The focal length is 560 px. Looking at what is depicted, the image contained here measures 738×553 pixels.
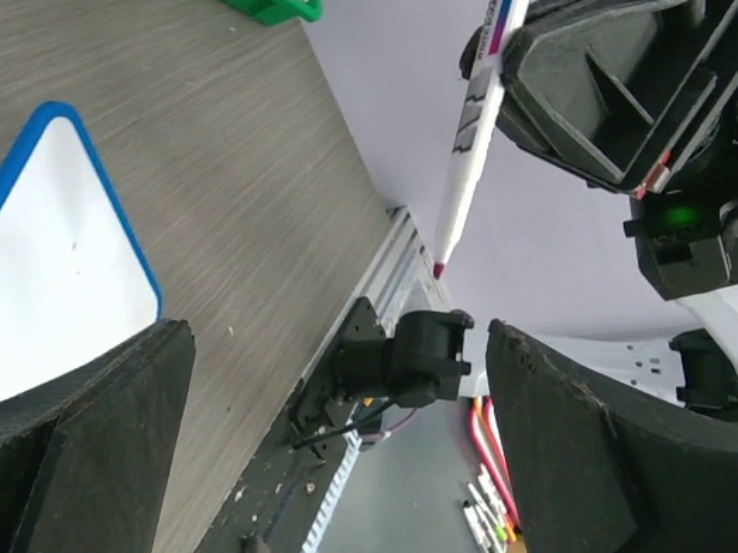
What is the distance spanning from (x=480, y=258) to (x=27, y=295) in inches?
27.21

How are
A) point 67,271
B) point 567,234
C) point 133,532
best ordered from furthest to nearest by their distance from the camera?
point 567,234
point 67,271
point 133,532

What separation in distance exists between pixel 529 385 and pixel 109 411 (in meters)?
0.078

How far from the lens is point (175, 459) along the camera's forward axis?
0.413 meters

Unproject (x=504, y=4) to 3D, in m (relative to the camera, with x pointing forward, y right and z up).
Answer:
(0.144, 0.035, 0.071)

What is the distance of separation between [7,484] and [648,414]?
0.283 ft

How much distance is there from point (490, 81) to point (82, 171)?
18.8 cm

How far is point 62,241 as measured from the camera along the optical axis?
237mm

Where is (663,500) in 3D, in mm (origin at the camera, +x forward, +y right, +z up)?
(67, 35, -27)

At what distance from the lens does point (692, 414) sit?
0.085 meters

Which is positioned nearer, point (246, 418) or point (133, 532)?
point (133, 532)

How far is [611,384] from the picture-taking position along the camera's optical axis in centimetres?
9.8

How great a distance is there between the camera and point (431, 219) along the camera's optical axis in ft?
2.723

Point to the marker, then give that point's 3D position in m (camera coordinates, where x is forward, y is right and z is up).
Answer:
[483, 103], at (0.153, 0.032, 0.048)

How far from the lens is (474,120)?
0.510 feet

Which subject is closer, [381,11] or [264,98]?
[264,98]

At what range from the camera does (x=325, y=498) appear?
21.99 inches

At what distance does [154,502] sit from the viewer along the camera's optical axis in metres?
0.116
